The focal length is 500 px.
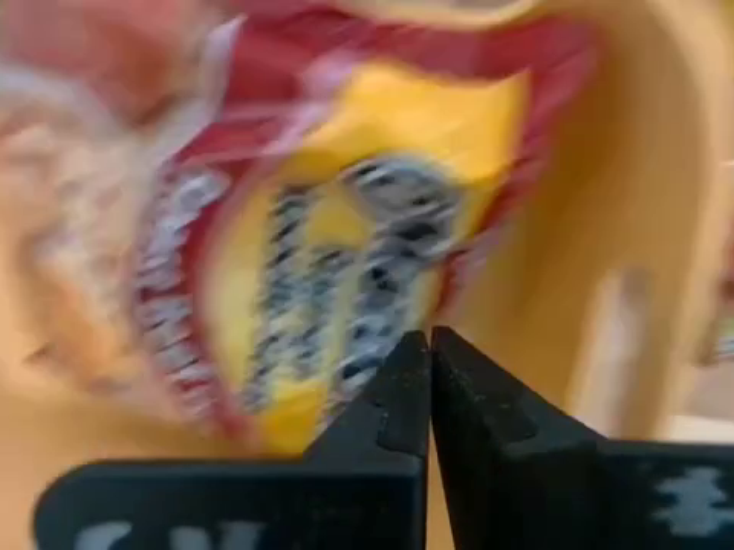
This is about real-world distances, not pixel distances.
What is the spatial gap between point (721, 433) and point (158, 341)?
17.9 centimetres

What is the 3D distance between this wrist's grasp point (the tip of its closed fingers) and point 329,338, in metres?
0.031

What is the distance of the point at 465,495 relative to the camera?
0.074 metres

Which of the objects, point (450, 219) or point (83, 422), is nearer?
point (450, 219)

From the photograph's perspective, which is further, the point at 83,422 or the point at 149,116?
the point at 83,422

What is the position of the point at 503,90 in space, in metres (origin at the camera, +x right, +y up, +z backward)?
(0.033, 0.044, -0.118)

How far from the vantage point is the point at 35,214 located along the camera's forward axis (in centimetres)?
14.0

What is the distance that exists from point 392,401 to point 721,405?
14.5cm

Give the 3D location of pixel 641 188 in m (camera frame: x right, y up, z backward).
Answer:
(0.072, 0.023, -0.130)

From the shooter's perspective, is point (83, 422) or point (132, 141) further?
point (83, 422)

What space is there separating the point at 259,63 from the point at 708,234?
0.386 feet

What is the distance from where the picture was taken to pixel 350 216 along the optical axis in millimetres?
121

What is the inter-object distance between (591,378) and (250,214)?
0.339 ft

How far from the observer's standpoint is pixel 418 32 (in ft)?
0.389

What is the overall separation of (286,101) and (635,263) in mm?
100

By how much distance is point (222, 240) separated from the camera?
0.413 feet

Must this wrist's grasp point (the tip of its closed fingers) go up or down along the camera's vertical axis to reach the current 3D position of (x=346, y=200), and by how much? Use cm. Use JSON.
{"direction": "up", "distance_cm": 3.6}

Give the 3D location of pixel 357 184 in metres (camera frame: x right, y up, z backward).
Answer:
(-0.002, 0.021, -0.117)

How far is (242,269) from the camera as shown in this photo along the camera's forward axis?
0.127 meters

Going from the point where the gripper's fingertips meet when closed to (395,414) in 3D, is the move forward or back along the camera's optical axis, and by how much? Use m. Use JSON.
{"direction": "back", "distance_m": 0.040}

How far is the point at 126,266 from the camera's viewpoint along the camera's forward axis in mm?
135

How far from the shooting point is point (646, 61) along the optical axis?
0.395 ft

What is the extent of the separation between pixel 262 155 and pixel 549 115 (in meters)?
0.072

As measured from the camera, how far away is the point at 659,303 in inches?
5.11

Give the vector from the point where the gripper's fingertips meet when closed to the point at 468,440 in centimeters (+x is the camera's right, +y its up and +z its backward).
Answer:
(0.2, -0.5, 3.9)
